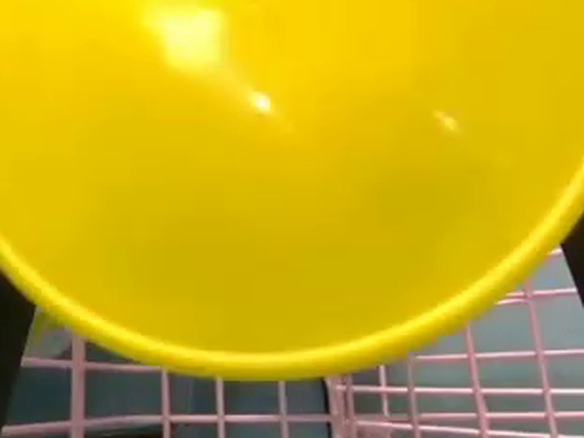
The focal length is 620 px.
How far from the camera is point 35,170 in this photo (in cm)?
6.7

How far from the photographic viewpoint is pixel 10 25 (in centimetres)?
6.7

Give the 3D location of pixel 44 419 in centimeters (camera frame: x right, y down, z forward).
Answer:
(-15.3, 12.4, 38.2)

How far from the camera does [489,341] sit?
0.779m

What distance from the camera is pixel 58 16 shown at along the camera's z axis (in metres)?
0.070

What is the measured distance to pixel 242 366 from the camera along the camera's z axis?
0.206 ft

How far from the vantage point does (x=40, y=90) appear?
0.225 ft

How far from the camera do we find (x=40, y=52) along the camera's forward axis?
69 millimetres

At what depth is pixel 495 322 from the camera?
0.777 m

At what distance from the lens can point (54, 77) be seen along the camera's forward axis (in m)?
0.070
